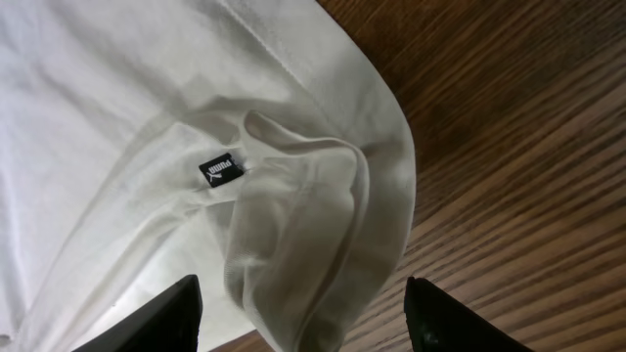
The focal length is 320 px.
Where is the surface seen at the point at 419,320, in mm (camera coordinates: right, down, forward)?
(29, 39, 85)

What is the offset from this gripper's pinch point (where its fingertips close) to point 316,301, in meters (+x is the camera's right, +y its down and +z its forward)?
(0.003, 0.024, 0.054)

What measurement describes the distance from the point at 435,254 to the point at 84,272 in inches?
9.33

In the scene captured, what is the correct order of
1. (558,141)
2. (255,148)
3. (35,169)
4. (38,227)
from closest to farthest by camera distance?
(558,141)
(255,148)
(35,169)
(38,227)

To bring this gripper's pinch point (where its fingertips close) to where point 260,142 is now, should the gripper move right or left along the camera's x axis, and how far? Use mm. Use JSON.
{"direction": "left", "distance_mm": 21}

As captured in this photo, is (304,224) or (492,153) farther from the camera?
(304,224)

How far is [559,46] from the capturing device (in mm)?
95

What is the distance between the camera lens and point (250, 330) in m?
0.188

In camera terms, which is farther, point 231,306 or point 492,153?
point 231,306

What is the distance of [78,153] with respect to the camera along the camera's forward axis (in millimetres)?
194

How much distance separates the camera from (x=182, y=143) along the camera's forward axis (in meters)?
0.155

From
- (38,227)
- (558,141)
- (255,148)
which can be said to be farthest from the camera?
(38,227)

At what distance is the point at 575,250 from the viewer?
0.368 feet

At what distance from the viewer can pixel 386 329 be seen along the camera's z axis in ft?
0.504

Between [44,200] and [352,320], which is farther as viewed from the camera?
[44,200]

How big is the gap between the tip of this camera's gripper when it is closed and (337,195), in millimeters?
48

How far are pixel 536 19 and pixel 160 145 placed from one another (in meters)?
0.162

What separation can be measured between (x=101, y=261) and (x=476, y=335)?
0.233 metres

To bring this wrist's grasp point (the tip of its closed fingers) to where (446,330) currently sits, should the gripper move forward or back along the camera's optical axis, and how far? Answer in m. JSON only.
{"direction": "back", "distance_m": 0.025}

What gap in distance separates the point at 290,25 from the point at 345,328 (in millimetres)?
141

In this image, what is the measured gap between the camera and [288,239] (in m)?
0.145

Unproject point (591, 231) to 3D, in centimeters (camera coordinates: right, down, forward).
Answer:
(9.7, 1.9, 10.8)

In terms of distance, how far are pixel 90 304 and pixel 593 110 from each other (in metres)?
0.310

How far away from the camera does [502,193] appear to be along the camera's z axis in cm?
11.5

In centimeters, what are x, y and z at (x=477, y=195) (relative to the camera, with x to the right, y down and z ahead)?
(6.3, 0.8, 11.8)

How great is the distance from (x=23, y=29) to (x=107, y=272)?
0.153 metres

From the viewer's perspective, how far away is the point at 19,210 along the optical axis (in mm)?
241
